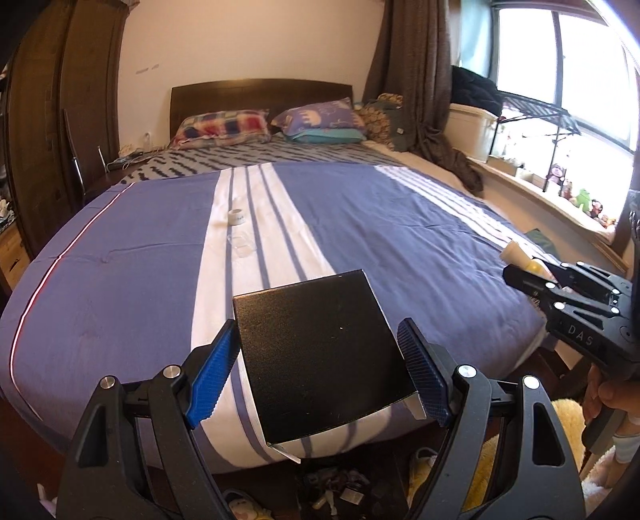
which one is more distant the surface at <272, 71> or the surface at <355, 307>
surface at <272, 71>

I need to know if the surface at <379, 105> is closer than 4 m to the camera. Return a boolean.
true

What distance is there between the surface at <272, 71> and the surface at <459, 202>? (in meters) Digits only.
1.72

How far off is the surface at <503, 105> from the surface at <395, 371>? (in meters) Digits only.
1.75

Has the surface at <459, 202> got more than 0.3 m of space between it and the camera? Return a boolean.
true

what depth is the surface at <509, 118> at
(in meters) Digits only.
1.00

